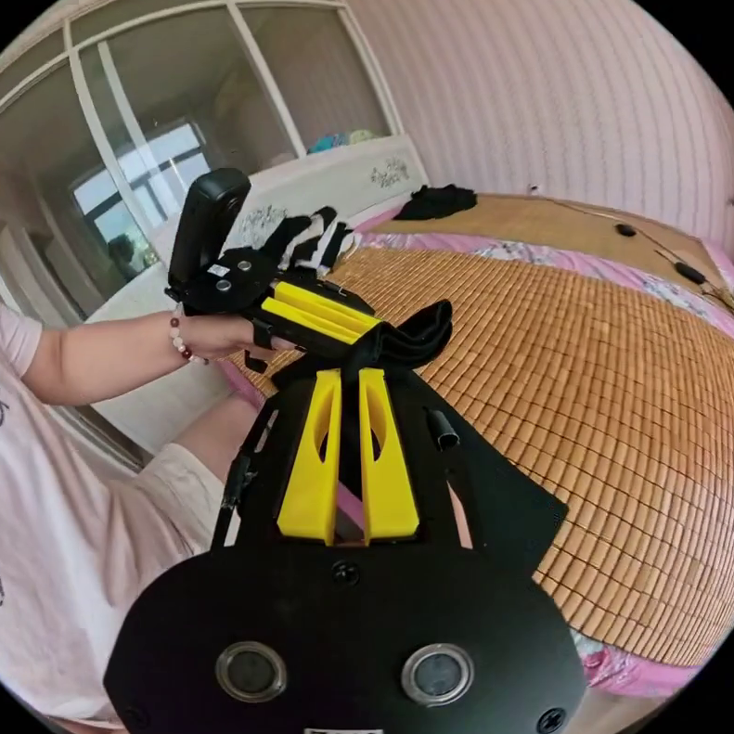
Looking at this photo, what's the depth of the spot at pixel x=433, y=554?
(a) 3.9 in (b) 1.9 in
(b) 1.9 in

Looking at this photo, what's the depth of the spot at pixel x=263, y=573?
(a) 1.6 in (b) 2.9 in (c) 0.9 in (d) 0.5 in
(a) 1.6 in

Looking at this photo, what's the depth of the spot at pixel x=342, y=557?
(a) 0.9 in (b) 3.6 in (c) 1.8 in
(c) 1.8 in

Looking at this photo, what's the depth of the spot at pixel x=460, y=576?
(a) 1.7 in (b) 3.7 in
(a) 1.7 in

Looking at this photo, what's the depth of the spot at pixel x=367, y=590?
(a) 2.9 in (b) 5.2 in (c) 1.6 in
(c) 1.6 in

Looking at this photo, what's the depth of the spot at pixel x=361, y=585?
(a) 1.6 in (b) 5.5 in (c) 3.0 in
(a) 1.6 in

